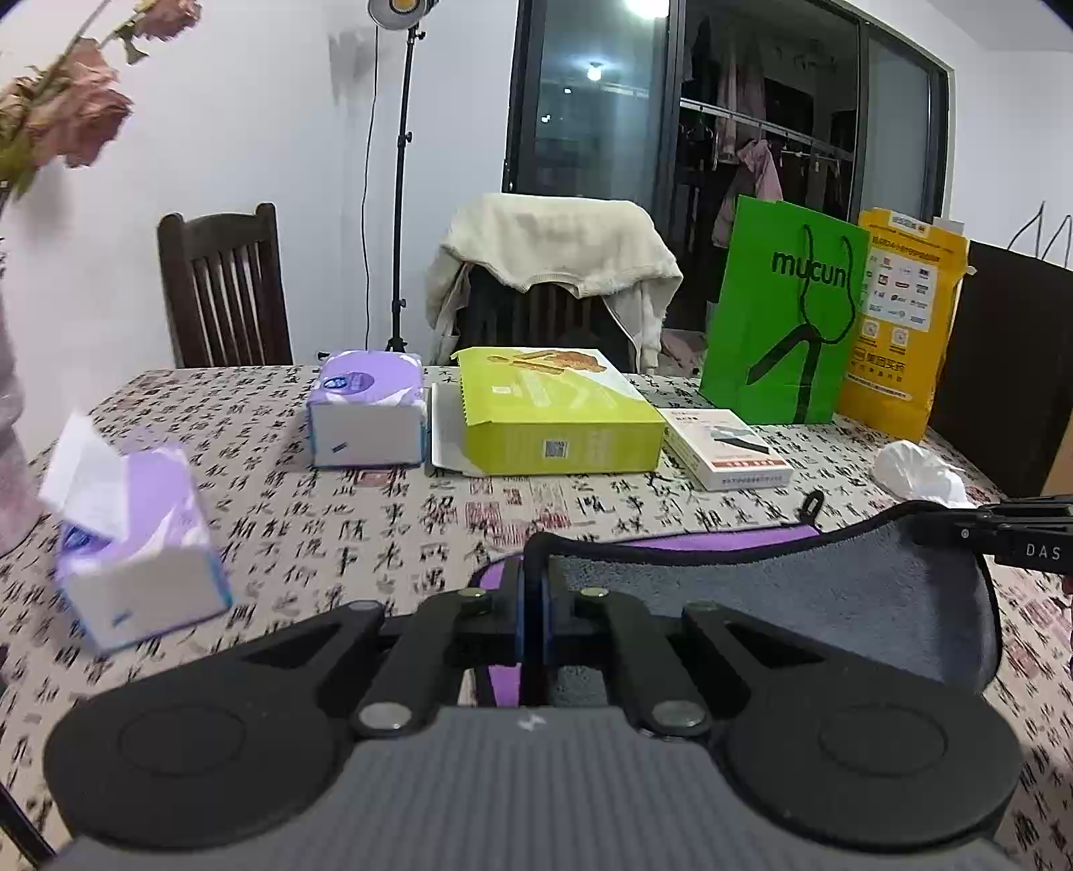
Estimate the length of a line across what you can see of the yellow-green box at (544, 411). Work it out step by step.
True size ≈ 16.6 cm
Endpoints: (464, 411), (656, 411)
Size in the image = 656 − 464 = 192 px
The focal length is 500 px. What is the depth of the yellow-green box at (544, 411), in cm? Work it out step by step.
Depth = focal length × true size / size in the image = 500 × 16.6 / 192 = 43.2 cm
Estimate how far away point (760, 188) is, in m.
2.241
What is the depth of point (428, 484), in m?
0.393
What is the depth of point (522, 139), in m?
1.654
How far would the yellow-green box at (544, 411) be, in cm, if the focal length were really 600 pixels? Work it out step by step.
Depth = focal length × true size / size in the image = 600 × 16.6 / 192 = 51.9 cm
